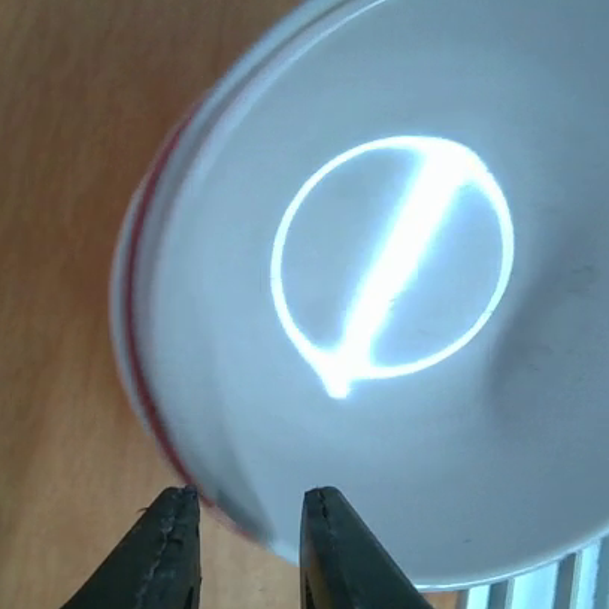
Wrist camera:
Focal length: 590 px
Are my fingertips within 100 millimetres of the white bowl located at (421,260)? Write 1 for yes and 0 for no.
1
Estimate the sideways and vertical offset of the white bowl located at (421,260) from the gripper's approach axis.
36 millimetres right, then 28 millimetres up
